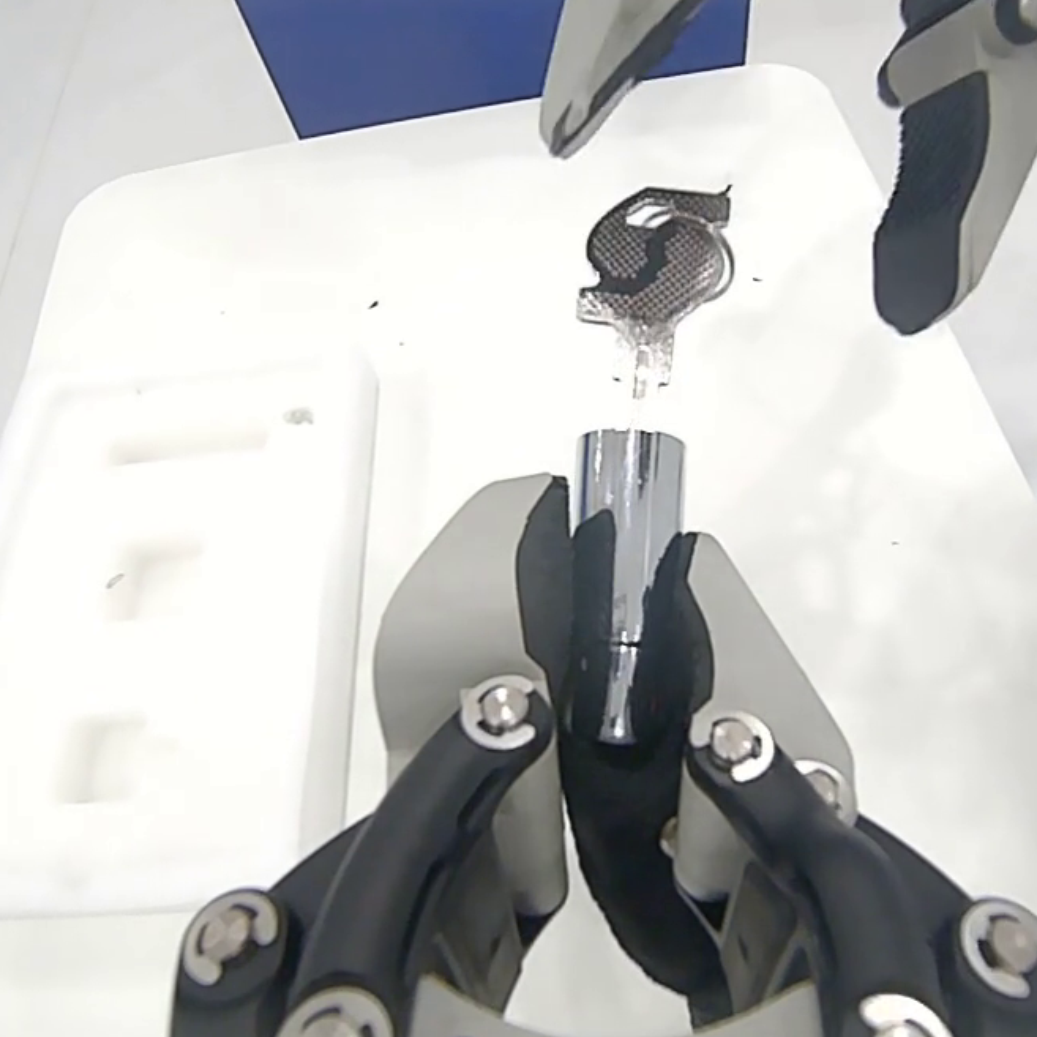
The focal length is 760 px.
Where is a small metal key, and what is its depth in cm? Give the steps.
Position in the image: (660, 256)
Opposite edges: (650, 389), (660, 189)
Apparent span = √((660 - 650)² + (389 - 189)²) = 200 px
Actual span ≈ 3.4 cm
Distance from the camera = focal length × actual span / apparent span = 760 × 3.4 / 200 = 12.9 cm
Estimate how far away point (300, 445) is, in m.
0.41
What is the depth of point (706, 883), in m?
0.09
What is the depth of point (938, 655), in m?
0.37
